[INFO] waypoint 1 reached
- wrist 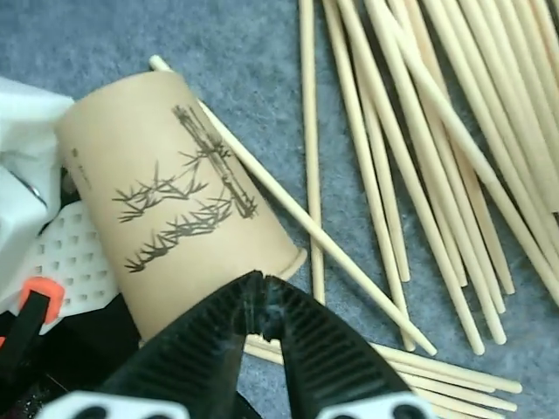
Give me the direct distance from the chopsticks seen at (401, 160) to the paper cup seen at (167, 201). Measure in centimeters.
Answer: 10.0 centimetres
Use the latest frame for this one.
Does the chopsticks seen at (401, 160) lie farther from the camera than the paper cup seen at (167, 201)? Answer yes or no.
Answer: yes
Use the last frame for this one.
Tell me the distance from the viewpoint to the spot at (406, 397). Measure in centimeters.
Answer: 7.8 centimetres
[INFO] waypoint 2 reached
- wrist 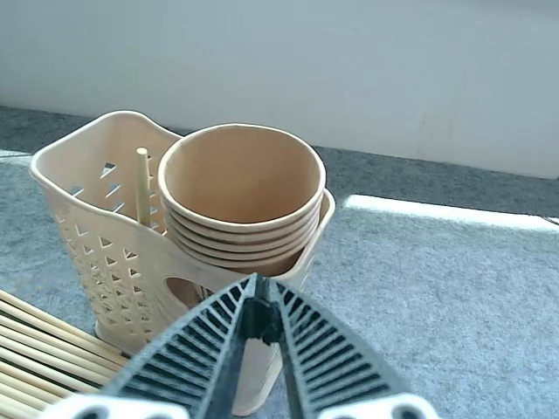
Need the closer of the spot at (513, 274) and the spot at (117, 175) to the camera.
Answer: the spot at (117, 175)
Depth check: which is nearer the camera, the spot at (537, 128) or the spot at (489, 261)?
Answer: the spot at (489, 261)
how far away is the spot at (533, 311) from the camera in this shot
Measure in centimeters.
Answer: 37.7 centimetres
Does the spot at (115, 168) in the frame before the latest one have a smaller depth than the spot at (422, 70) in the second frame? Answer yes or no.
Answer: yes
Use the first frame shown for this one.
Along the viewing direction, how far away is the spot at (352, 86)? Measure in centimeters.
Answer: 16.7 centimetres
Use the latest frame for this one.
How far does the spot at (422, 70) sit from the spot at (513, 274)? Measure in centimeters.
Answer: 24.9 centimetres
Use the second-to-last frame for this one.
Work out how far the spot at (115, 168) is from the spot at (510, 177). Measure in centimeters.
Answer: 15.8 centimetres
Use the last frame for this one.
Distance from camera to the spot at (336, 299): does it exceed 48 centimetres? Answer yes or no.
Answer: no
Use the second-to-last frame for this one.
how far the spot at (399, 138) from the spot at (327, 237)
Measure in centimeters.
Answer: 5.5 centimetres
